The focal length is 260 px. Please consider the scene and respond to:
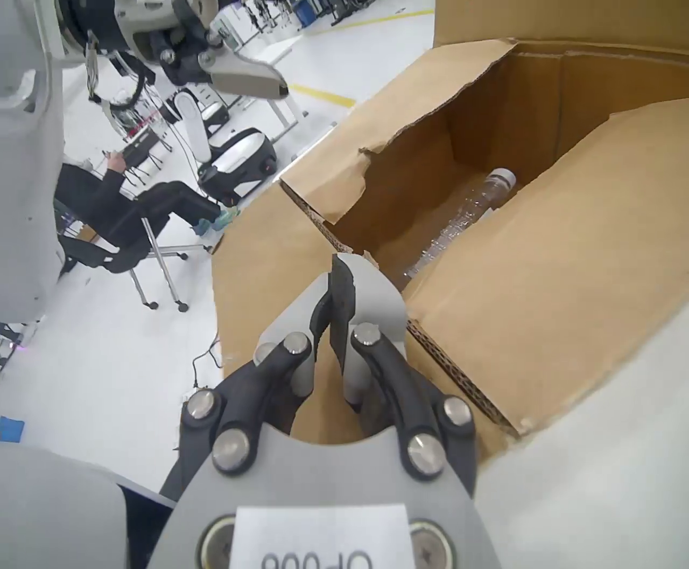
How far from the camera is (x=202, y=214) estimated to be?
1.982 m

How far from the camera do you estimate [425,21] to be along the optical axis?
7.557 ft

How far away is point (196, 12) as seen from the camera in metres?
0.152

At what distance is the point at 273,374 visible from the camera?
75mm

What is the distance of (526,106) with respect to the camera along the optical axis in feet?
0.790

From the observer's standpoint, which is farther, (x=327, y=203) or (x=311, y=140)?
(x=311, y=140)

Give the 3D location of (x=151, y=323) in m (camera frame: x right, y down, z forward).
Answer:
(-1.410, 0.388, 1.902)

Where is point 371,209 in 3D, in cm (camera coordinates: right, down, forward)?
(4.2, -7.9, 32.8)

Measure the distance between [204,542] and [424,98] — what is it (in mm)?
296

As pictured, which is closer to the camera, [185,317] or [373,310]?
[373,310]

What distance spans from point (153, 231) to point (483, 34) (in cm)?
191.0

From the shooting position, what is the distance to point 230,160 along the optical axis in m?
1.968

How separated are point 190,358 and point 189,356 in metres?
0.022

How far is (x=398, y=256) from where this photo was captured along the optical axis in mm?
348

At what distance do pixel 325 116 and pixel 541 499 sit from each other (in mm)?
2576

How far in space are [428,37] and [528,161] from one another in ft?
8.785

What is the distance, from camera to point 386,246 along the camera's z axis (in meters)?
0.360

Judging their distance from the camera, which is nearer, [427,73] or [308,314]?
[308,314]

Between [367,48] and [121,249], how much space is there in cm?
303.9

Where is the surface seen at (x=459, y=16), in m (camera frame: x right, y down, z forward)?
(0.121, -0.253, 0.236)

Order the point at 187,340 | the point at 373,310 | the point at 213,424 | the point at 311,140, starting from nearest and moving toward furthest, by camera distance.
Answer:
1. the point at 213,424
2. the point at 373,310
3. the point at 187,340
4. the point at 311,140

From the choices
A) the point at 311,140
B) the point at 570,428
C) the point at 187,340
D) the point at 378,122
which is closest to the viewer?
the point at 570,428

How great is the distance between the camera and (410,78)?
0.259m
